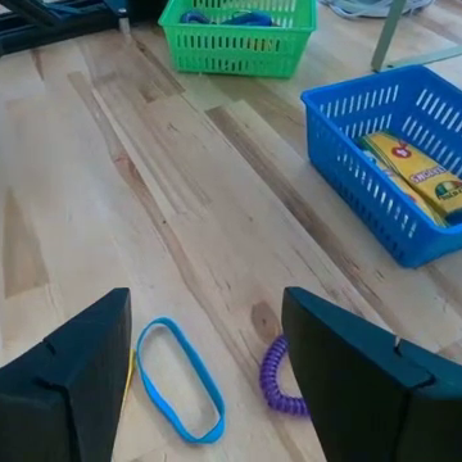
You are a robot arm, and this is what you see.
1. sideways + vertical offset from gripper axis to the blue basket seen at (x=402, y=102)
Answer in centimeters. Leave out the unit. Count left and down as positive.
[-17.9, -3.4]
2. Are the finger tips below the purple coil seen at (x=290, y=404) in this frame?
no
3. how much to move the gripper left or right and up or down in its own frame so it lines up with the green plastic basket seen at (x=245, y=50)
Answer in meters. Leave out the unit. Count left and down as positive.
[-0.059, -0.078]
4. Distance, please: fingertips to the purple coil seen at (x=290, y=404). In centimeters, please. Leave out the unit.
14.1
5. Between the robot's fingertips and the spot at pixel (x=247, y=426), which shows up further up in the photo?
the robot's fingertips
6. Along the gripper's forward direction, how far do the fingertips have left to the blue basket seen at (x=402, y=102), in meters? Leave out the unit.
0.267
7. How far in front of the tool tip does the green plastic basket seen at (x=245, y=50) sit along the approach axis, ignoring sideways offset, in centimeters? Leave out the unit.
35.9
